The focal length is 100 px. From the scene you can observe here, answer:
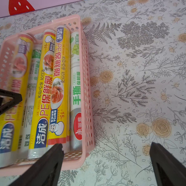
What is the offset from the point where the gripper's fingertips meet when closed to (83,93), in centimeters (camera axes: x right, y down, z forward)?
(-3.0, -4.8, 11.8)

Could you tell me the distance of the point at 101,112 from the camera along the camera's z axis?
27.1cm

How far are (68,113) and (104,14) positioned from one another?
0.36 meters

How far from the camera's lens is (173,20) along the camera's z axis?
287 mm

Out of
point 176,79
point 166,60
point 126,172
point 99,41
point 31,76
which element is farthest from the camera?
point 99,41

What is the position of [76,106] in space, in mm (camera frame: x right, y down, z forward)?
(-35, 29, 243)

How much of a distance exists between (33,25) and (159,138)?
617 mm

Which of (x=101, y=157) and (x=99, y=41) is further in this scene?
(x=99, y=41)

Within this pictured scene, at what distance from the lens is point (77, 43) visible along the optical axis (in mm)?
306

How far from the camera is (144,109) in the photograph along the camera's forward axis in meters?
0.24

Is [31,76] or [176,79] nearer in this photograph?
[176,79]

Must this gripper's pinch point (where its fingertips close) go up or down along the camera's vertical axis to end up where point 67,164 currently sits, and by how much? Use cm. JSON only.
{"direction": "down", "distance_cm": 5.9}

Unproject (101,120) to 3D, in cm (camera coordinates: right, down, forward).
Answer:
(2.4, 6.4, 26.4)

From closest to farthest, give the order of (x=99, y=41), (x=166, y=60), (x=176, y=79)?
1. (x=176, y=79)
2. (x=166, y=60)
3. (x=99, y=41)

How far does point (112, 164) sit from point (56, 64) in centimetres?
25.2

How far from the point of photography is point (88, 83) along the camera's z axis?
0.29m

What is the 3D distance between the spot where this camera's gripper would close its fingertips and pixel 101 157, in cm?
16.7

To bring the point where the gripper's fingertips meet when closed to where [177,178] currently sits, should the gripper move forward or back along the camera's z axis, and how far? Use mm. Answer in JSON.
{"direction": "back", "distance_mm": 42}

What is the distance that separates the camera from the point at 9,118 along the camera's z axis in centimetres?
25.5

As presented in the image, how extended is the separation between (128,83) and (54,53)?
0.21m

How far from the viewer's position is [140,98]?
0.25 meters

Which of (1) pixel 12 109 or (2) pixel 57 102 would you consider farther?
(1) pixel 12 109

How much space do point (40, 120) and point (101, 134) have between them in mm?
136

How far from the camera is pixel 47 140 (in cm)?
22.5

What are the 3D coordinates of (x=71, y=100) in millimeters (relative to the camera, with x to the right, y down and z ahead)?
(-47, 15, 252)

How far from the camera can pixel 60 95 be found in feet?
0.78

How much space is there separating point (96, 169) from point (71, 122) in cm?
11.2
